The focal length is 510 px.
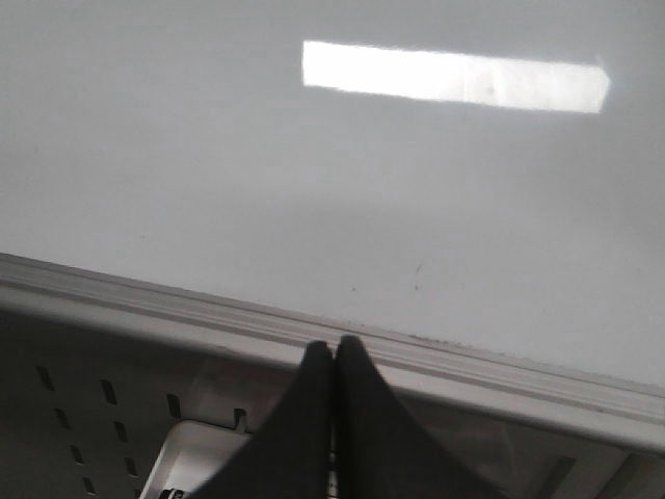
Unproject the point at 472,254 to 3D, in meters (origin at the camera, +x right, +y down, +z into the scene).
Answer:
(0.057, 0.007, 0.216)

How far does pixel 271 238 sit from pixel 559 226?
12.2cm

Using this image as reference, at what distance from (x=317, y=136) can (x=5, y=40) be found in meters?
0.137

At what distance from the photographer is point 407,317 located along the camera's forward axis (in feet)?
0.712

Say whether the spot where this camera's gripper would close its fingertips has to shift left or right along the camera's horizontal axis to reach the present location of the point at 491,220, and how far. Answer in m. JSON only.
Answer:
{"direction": "right", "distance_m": 0.065}

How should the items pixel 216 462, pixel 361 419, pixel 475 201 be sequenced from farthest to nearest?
pixel 216 462 > pixel 475 201 > pixel 361 419

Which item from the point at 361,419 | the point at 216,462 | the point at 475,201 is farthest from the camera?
the point at 216,462

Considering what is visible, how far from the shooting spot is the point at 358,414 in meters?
0.082

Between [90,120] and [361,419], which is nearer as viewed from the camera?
[361,419]

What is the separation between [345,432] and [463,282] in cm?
14.1

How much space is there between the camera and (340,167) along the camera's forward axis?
0.217 meters

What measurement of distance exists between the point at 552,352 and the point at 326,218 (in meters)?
0.109

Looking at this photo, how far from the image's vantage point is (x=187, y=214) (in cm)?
22.4

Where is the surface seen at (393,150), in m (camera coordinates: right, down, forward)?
(0.024, -0.037, 0.215)

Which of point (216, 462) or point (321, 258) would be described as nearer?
point (321, 258)

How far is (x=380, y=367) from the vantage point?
210 mm

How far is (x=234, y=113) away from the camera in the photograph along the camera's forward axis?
8.59 inches

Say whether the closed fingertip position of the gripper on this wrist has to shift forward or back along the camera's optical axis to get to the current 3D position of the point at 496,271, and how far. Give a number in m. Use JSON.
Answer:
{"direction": "forward", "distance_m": 0.097}

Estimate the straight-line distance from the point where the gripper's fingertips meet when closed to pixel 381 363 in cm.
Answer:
9.8

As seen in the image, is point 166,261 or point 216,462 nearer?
point 166,261

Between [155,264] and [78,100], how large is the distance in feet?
0.257

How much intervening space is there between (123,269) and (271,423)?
17.4 centimetres

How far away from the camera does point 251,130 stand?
0.716 feet

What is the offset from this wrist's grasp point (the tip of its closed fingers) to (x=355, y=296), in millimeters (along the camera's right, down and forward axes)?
(8, -7, 102)

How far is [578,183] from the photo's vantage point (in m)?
0.210

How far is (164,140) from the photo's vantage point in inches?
8.77

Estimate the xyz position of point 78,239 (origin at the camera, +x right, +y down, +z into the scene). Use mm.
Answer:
(-115, 0, 229)
